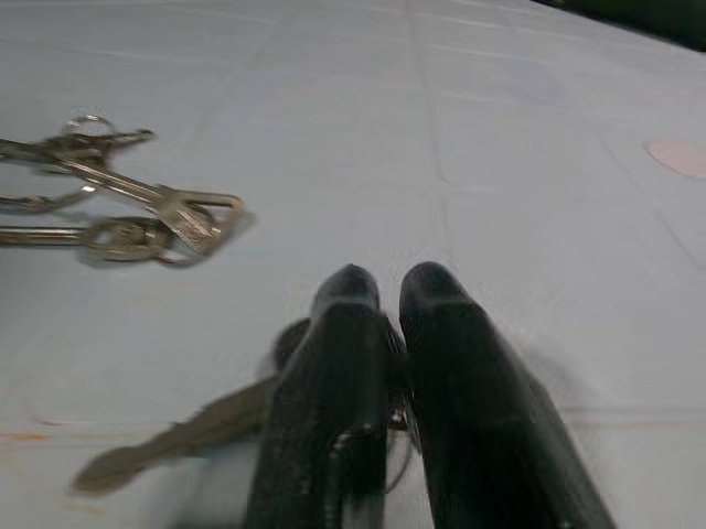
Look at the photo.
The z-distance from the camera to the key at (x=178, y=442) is 0.10 meters.
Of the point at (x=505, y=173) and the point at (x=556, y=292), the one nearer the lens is the point at (x=556, y=292).
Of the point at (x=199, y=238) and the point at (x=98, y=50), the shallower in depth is the point at (x=199, y=238).
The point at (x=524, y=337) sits 0.14 meters from the camera.
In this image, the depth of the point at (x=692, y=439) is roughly 0.12 meters.
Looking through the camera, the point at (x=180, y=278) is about 0.13 meters away.
